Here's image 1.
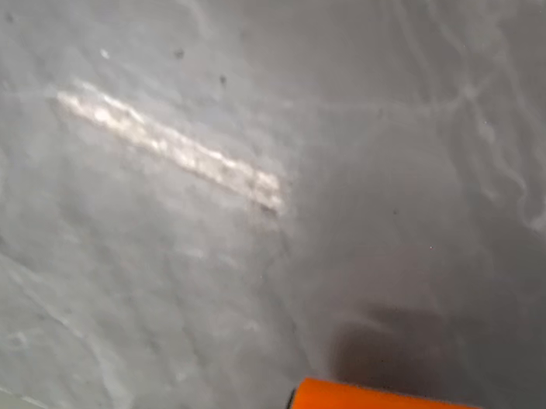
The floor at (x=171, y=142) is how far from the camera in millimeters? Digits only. 94
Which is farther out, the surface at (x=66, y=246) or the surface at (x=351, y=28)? surface at (x=66, y=246)
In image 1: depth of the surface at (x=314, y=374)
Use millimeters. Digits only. 102
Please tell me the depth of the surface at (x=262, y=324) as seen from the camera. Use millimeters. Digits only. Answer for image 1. 101
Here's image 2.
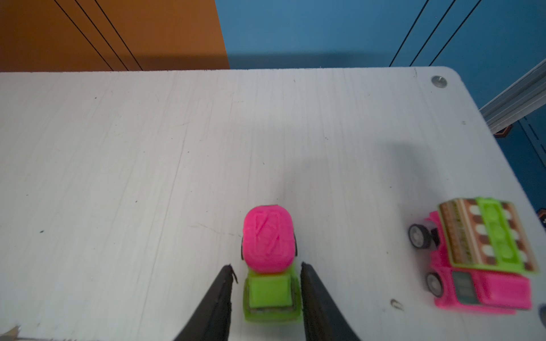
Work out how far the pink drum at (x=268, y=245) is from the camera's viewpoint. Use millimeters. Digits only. 88
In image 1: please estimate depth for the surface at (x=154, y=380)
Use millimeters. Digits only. 111
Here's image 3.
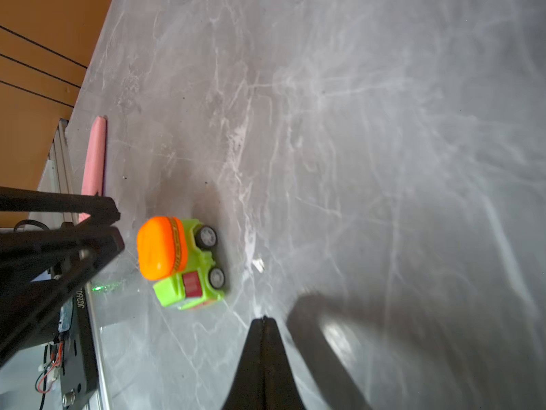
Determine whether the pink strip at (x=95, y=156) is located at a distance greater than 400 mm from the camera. no
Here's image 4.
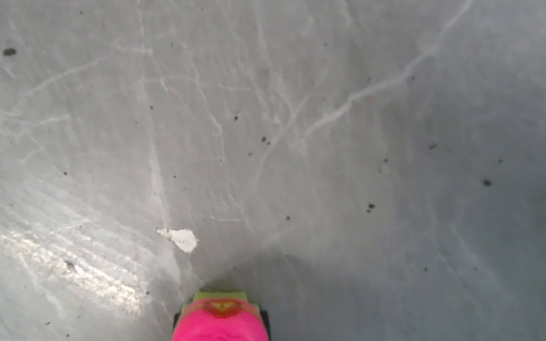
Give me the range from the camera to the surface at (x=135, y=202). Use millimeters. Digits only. 97
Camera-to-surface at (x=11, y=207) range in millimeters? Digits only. 90
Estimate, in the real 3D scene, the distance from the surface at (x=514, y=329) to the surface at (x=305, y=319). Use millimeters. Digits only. 73
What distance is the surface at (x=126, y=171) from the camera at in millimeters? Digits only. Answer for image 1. 98
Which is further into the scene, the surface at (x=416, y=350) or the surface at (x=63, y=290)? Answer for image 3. surface at (x=63, y=290)
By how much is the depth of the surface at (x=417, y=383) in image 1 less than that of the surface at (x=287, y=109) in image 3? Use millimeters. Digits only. 21
